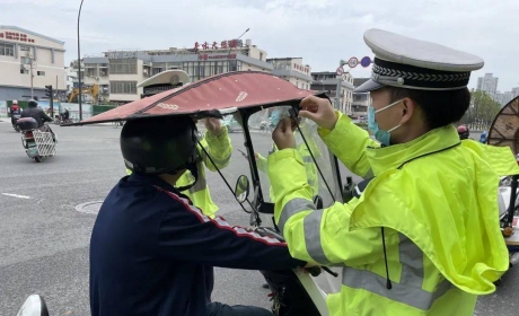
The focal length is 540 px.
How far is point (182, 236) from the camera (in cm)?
184.0
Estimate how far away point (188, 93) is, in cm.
180.2
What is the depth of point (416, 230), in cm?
158.0
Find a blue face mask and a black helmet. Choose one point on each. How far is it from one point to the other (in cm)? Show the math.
Blue face mask: pixel (375, 125), depth ≈ 186.1 cm
Black helmet: pixel (159, 145), depth ≈ 190.5 cm
Difference in the image plane ≈ 74.8 cm
Depth difference = 190.5 - 186.1 = 4.4 cm
Total distance = √(difference in the image plane² + depth difference²) = √(74.8² + 4.4²) = 74.9 cm
